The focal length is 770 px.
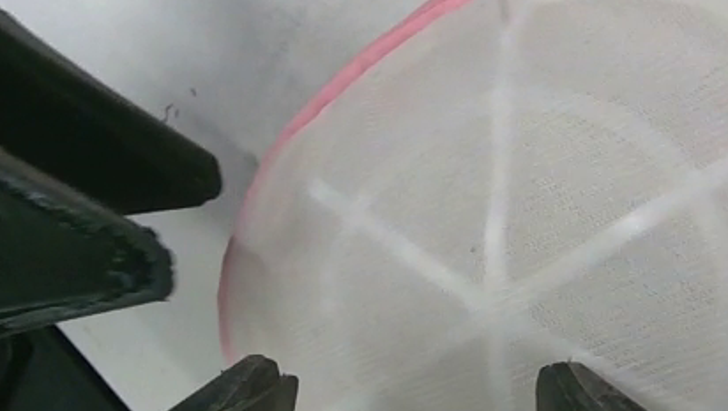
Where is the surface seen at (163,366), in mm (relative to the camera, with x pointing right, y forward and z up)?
(-77, 301, -63)

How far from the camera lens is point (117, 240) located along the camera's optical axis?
0.157 metres

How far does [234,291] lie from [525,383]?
8.2 cm

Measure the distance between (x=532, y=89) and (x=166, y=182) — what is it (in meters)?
0.113

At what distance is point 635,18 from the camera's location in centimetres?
14.9

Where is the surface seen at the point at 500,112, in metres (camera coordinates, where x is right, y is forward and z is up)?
(0.029, 0.160, 0.019)

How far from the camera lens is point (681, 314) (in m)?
0.136

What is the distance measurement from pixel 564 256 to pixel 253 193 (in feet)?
0.281

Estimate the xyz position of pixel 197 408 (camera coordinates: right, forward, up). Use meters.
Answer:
(-0.025, 0.114, -0.030)

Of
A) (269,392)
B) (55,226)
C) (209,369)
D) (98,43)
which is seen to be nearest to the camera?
(269,392)

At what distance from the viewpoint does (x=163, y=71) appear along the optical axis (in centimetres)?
31.0

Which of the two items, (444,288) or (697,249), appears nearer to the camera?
(697,249)

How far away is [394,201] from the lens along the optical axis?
0.171 m

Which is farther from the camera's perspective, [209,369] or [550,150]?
[209,369]

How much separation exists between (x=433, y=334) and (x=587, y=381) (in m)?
0.044

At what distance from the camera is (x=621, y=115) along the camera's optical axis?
0.478 feet

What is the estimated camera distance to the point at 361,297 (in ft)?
0.569

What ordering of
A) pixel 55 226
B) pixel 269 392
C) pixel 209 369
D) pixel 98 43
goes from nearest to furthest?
pixel 269 392, pixel 55 226, pixel 209 369, pixel 98 43

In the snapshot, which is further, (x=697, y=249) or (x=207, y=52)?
(x=207, y=52)

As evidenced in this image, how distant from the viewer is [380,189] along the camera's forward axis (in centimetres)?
17.4

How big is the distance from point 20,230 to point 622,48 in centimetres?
12.2

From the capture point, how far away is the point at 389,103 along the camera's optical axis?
178mm

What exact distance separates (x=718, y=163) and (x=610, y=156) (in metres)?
0.020
